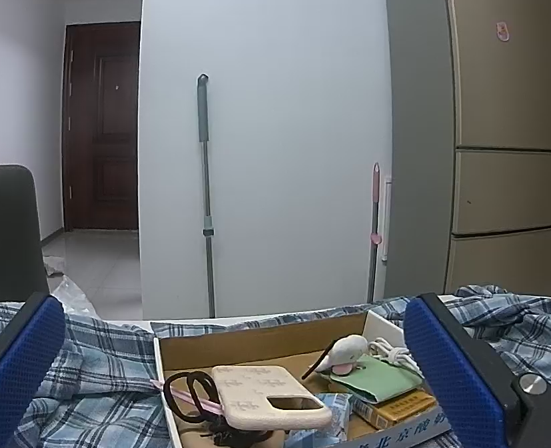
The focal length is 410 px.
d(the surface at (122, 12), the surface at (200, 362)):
4.16 m.
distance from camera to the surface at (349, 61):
1.44 m.
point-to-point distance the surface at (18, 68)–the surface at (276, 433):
3.33 m.
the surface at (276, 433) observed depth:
0.28 m.
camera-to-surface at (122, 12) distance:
3.55 m.
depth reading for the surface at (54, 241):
3.47 m.
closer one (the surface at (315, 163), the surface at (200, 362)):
The surface at (200, 362).
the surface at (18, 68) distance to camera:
2.58 m.
